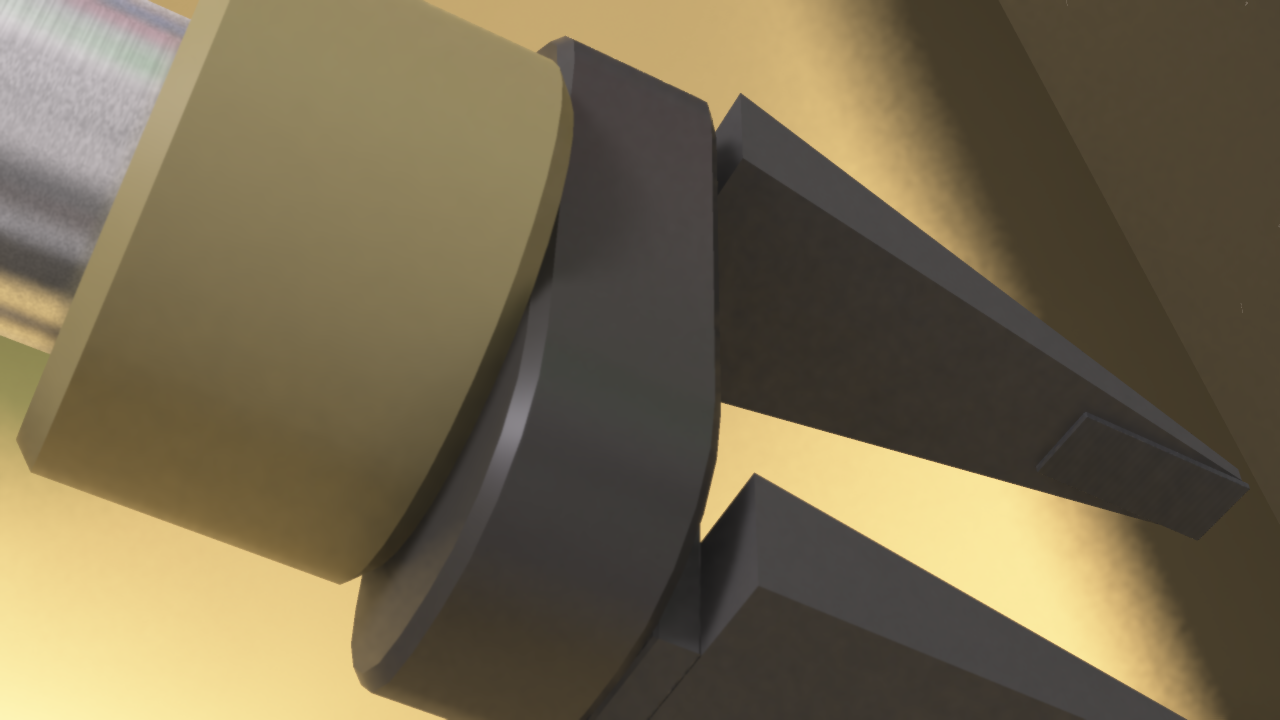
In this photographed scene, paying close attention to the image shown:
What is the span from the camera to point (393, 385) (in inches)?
8.03

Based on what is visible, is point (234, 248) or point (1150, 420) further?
point (1150, 420)

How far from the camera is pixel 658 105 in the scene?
25.1 cm

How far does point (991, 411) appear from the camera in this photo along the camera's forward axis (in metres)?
0.291

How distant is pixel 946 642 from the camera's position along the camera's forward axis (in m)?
0.213

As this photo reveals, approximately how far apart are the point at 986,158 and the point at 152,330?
1.092ft

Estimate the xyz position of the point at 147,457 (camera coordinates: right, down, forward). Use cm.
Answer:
(-5.5, 1.1, 20.8)

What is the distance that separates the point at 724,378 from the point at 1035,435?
0.166 feet

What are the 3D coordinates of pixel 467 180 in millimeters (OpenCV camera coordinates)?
(-19, -20, 207)

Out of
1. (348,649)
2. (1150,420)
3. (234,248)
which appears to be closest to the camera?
(234,248)

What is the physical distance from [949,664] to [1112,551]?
0.704 ft

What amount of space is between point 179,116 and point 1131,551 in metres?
0.277

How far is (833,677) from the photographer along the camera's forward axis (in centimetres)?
21.0

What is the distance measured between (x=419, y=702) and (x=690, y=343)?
52mm

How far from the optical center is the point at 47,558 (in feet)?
1.356

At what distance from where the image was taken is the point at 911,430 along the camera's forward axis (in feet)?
0.963

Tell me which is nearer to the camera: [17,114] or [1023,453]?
[17,114]

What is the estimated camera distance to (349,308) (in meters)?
0.201

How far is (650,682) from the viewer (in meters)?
0.207

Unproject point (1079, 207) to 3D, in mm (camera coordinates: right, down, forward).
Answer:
(114, -40, 482)

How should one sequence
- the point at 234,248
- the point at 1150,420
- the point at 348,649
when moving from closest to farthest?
1. the point at 234,248
2. the point at 1150,420
3. the point at 348,649

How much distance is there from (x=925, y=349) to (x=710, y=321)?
73mm

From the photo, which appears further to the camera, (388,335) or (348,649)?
(348,649)
